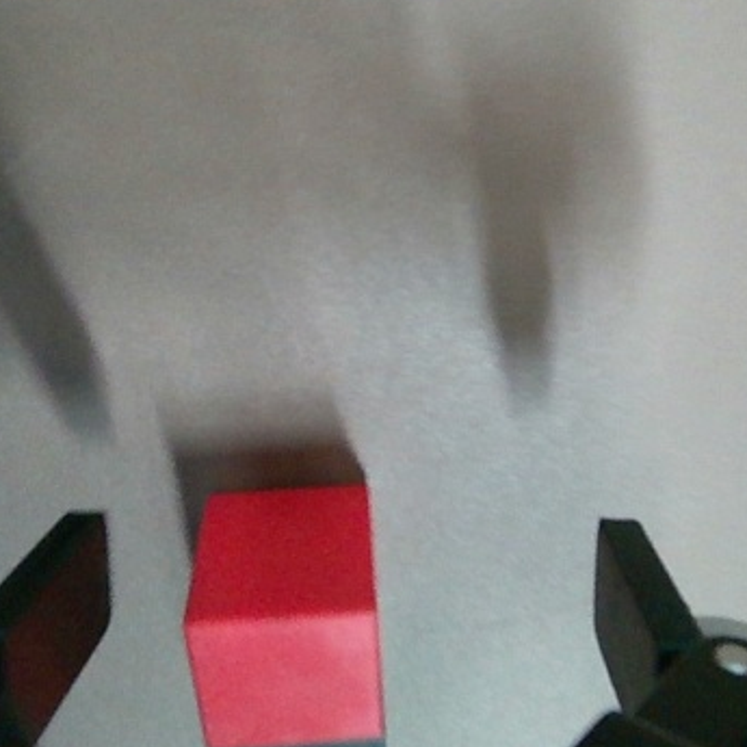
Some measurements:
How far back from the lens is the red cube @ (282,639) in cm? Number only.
14.3
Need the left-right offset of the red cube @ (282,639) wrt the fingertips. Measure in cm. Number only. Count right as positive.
-1.1
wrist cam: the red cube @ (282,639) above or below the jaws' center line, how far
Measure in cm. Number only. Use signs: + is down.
0.2
